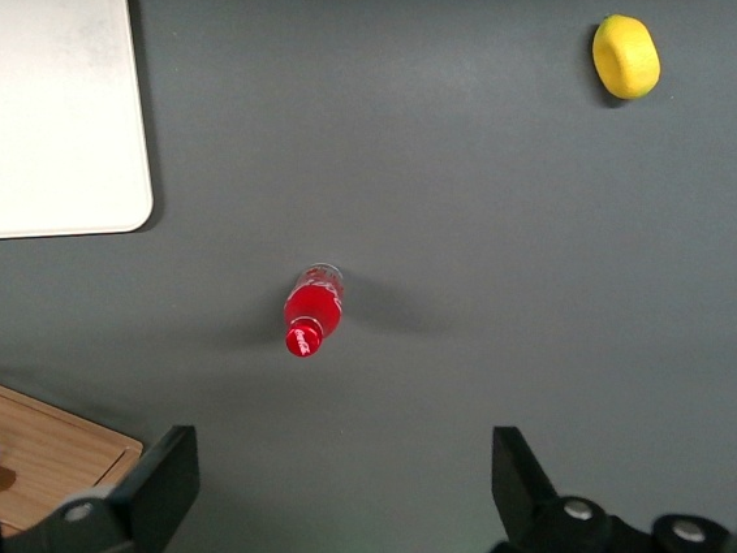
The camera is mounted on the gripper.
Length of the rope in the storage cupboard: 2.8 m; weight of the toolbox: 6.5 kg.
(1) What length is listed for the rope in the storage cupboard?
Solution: 2.8 m
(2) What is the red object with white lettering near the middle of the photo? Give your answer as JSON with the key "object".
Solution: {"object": "bottle"}
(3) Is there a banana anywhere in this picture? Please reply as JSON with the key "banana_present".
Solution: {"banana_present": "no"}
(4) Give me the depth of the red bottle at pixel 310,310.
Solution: Depth: 420 mm.
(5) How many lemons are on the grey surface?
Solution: There is one lemon.
